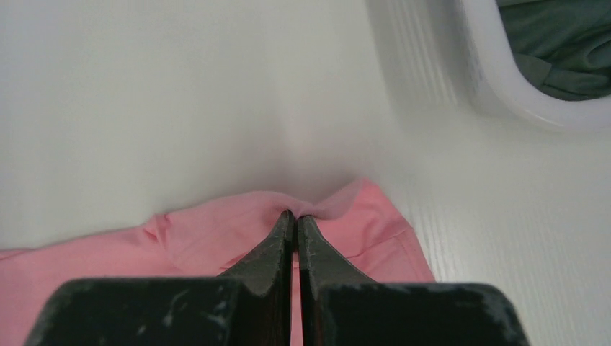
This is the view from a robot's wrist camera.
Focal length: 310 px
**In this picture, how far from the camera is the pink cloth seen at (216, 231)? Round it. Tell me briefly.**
From the lens, the pink cloth seen at (216, 231) is about 24 cm away.

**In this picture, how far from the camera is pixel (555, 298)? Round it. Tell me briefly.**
From the lens, pixel (555, 298) is about 22 cm away.

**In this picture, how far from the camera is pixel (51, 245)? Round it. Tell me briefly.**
From the lens, pixel (51, 245) is about 26 cm away.

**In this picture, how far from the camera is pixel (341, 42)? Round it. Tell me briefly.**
From the lens, pixel (341, 42) is about 26 cm away.

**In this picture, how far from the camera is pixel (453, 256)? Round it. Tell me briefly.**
From the lens, pixel (453, 256) is about 23 cm away.

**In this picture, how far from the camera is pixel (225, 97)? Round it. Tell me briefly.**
From the lens, pixel (225, 97) is about 27 cm away.

